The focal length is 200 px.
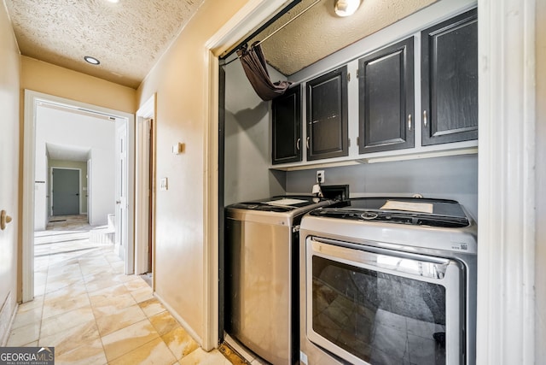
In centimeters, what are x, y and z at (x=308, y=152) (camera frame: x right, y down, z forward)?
(33, -28, 187)

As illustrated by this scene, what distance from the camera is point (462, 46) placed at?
1.16 metres

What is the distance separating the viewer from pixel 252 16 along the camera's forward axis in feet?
3.65

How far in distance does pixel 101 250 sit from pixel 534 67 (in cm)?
507

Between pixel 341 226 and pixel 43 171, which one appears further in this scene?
pixel 43 171

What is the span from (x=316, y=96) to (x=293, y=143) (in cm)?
46

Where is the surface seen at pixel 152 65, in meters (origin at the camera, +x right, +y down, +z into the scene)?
(-1.32, -1.28, 2.22)

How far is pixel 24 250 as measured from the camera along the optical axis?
78.2 inches

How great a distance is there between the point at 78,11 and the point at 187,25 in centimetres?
77

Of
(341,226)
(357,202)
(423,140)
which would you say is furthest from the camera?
(357,202)

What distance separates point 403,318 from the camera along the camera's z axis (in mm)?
852

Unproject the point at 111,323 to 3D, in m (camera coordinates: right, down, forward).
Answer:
(-1.34, 1.17, 1.69)

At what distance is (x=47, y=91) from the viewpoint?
7.02ft

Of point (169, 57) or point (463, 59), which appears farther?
point (169, 57)

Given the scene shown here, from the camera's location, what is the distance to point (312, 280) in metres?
1.11

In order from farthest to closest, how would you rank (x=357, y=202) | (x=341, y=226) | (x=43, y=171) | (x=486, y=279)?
(x=43, y=171), (x=357, y=202), (x=341, y=226), (x=486, y=279)

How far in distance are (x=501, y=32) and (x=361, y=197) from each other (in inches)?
55.8

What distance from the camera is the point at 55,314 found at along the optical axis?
179 centimetres

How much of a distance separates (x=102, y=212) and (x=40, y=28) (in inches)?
262

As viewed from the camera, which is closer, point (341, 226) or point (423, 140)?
point (341, 226)

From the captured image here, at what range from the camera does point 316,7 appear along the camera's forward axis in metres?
1.40

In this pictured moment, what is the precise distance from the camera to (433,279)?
0.77 metres

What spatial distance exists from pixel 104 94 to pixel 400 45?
3.13 meters
